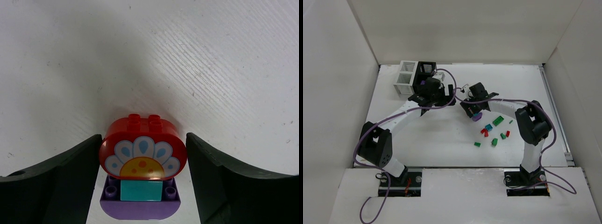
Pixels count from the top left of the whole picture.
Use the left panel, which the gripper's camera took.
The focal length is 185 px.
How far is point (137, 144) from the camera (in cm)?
12.6
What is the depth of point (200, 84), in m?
0.152
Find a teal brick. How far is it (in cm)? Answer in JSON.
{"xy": [141, 190], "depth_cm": 13.9}
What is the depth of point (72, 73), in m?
0.144
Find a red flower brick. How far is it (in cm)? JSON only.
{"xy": [142, 147], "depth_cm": 12.7}
